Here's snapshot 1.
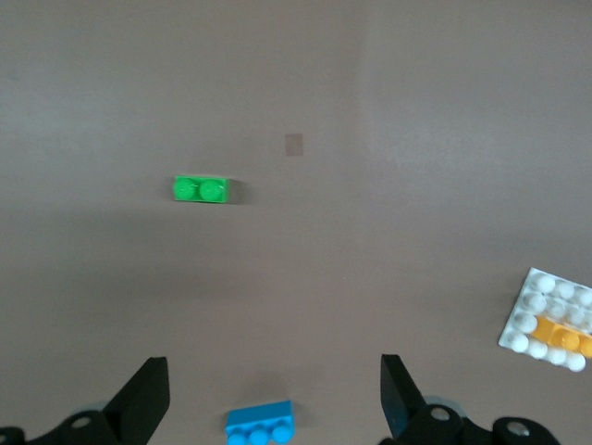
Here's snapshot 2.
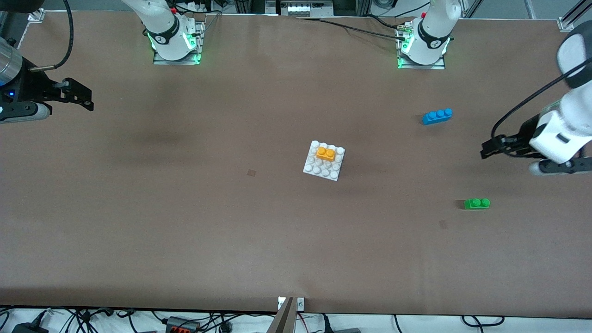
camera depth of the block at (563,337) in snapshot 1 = 53.0 cm.
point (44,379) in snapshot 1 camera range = 52.5 cm.
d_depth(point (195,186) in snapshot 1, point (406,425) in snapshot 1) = 33.8 cm.
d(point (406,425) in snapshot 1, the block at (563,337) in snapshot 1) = 56.0 cm.
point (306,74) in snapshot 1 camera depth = 47.9 cm.
